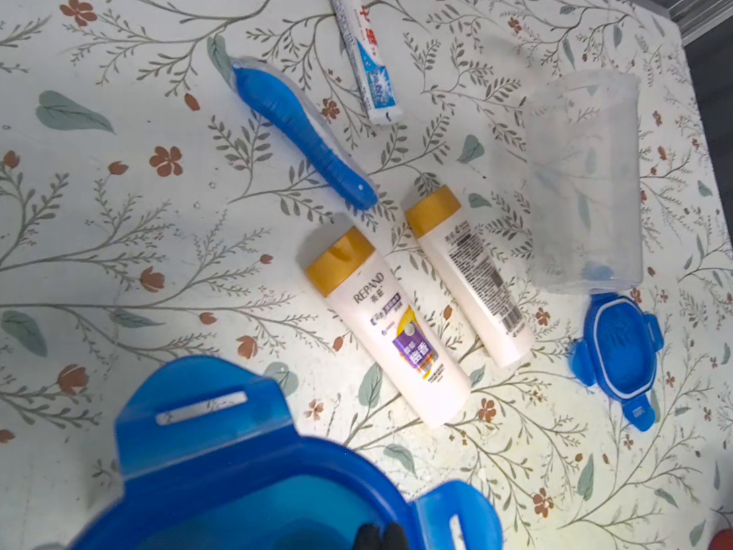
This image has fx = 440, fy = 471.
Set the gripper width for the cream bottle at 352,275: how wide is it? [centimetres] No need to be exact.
My estimate is 3 centimetres.
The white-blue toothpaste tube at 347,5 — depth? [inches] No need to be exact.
11 inches or so.
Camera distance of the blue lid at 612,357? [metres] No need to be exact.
0.37 metres, roughly.
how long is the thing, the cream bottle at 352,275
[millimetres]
Looks like 117 millimetres.
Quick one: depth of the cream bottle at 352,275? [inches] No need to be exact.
About 10 inches from the camera.
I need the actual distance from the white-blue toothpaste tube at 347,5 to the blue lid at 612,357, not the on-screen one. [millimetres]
Straight line: 325 millimetres.
